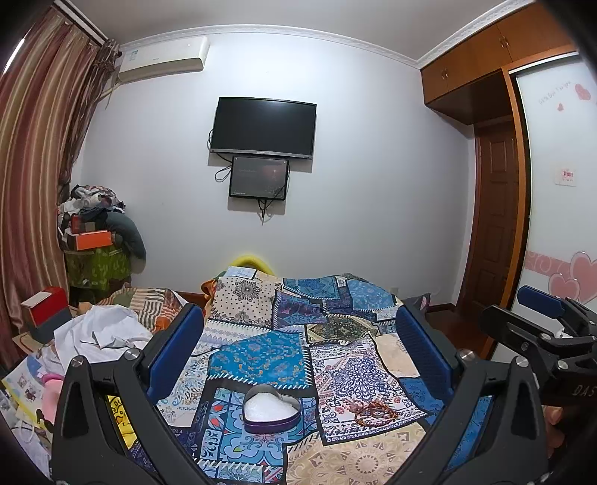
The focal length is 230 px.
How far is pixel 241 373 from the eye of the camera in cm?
40.2

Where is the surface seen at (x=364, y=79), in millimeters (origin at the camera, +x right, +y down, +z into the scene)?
(566, -1393, 1571)

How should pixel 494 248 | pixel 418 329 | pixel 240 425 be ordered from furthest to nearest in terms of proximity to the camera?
pixel 494 248, pixel 240 425, pixel 418 329

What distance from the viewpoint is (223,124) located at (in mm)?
1428

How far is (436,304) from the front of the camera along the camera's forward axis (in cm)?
204.1

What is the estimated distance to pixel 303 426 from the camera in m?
0.28

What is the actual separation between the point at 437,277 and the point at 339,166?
145.6 centimetres

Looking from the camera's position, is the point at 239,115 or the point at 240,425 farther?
the point at 239,115

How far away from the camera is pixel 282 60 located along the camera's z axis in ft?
4.77

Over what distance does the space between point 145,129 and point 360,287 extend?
1937 millimetres

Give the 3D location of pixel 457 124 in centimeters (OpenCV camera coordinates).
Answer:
(166.4, -122.4, 175.9)

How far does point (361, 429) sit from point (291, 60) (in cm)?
214.8

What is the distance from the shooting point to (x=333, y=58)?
4.930 ft

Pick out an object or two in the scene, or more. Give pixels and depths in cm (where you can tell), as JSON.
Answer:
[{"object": "heart-shaped purple box", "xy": [271, 410], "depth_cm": 30.4}, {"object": "wardrobe", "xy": [496, 209]}, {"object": "red box", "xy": [45, 309]}, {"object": "patchwork cloth", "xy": [261, 357], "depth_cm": 47.4}]

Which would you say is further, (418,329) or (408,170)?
(408,170)

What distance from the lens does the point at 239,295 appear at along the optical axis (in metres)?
0.79

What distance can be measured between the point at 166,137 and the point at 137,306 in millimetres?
1280

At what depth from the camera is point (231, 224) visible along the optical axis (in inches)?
63.81
